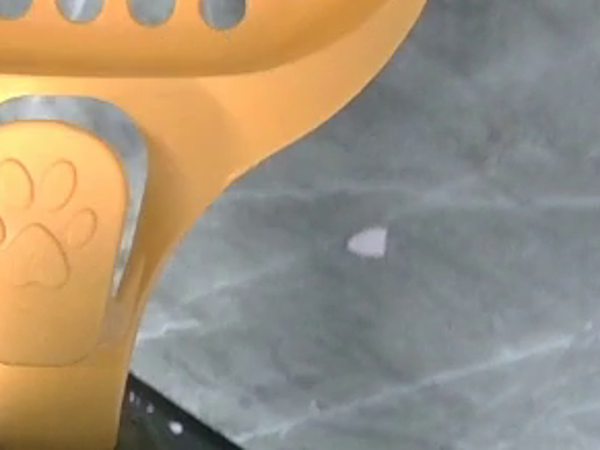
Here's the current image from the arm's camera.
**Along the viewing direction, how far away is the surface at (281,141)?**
0.116 meters

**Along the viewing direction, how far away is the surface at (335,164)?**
0.213 meters

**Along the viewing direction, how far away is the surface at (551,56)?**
0.203 meters

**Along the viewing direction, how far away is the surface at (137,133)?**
0.110 meters

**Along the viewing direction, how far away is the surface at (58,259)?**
0.101 meters

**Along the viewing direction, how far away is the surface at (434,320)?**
0.238 meters

